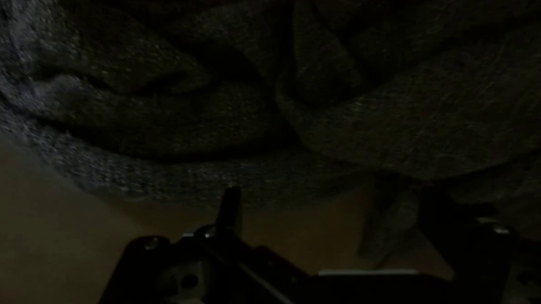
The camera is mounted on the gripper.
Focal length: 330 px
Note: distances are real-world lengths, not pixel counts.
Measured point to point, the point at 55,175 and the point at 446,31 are 32.1 centimetres apart.
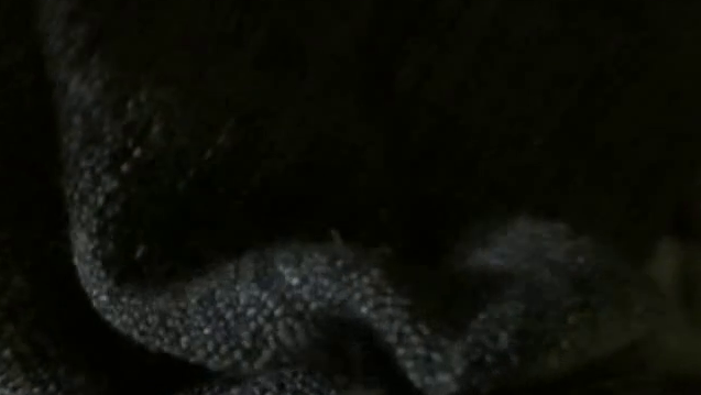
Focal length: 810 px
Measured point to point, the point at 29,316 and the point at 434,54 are 16.4 centimetres apart.
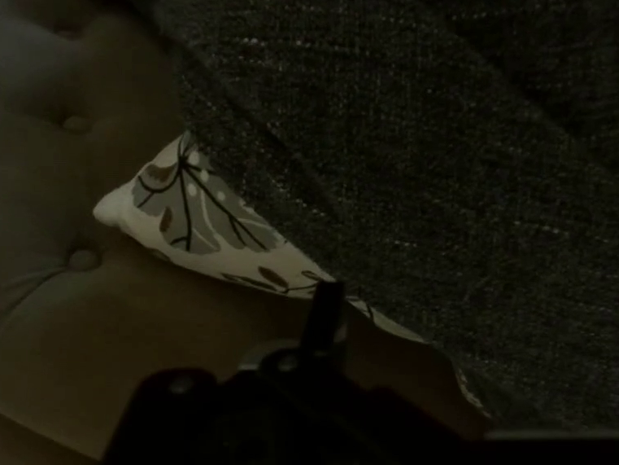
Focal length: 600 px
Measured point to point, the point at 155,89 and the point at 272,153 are 28.7 centimetres apart.
